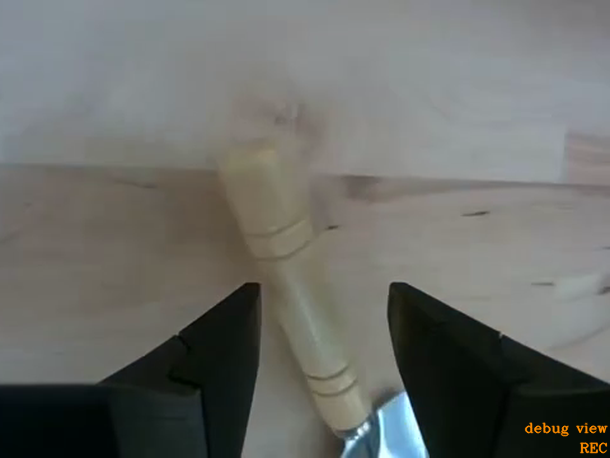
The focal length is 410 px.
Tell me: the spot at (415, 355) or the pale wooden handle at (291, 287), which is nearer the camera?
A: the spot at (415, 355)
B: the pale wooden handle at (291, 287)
A
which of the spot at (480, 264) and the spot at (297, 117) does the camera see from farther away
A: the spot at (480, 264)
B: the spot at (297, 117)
A
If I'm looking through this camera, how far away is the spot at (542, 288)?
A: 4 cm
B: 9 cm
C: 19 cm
C
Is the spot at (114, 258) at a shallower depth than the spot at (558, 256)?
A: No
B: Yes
B
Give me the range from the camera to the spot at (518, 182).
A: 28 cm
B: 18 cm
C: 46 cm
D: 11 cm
B
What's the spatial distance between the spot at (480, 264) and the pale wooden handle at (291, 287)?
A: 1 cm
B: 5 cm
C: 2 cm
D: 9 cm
D
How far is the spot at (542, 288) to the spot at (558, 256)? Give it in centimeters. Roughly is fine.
2 cm.
